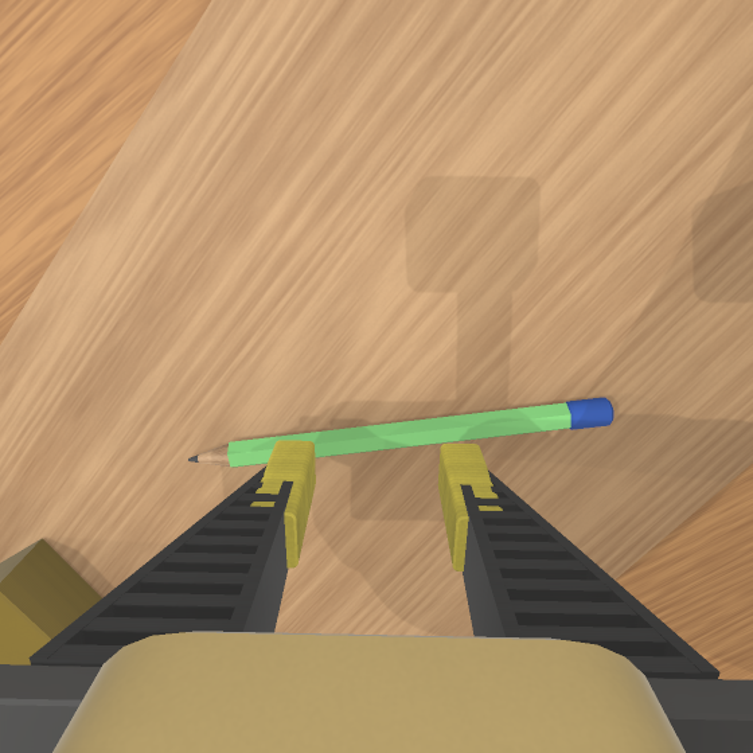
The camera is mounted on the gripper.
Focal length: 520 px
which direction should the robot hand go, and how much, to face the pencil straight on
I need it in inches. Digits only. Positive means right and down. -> 0.6, -0.1
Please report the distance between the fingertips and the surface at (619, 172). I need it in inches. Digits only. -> 4.2
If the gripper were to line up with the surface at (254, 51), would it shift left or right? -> left
